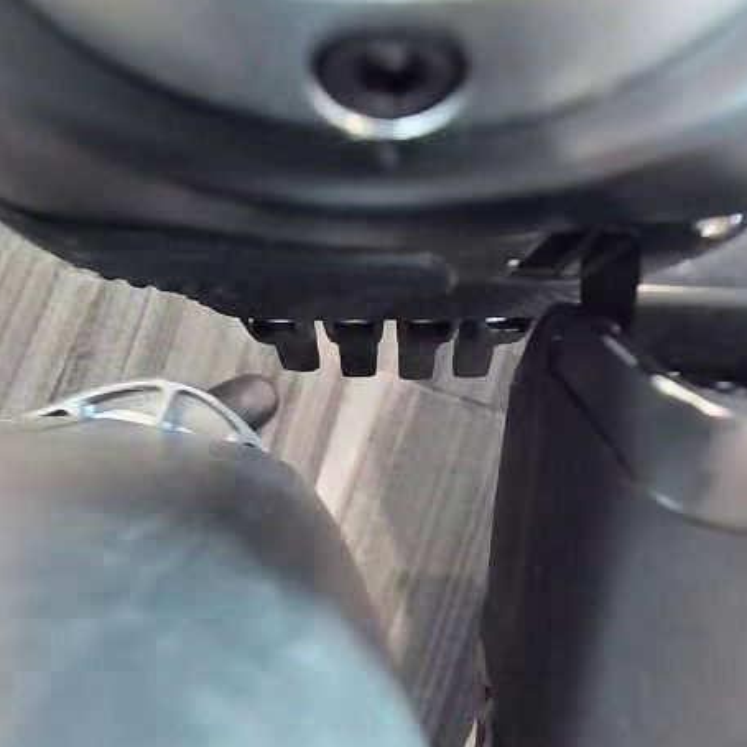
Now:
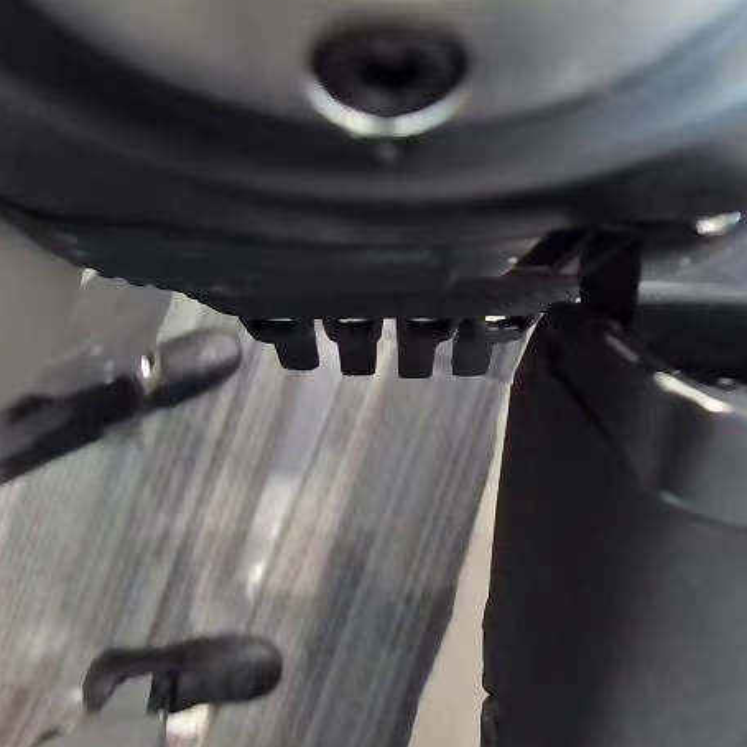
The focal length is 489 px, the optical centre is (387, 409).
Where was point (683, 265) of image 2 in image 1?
moved
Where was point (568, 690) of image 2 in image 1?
on the gripper
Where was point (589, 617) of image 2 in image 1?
on the gripper
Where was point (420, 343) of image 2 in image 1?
on the gripper
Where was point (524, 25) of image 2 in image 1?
on the gripper
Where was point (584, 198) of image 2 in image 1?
on the gripper
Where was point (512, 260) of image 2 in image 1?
on the gripper
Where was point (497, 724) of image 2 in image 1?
on the gripper
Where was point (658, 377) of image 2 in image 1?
on the gripper
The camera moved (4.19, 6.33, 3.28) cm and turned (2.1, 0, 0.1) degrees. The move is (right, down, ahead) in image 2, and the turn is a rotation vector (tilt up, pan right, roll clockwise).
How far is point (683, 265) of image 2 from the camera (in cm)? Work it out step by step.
In image 1: it moved, so can't triangulate
Estimated depth ≈ 5.1 cm
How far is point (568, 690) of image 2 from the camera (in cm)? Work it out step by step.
In image 1: it moves with the camera, so can't triangulate
Estimated depth ≈ 5.9 cm
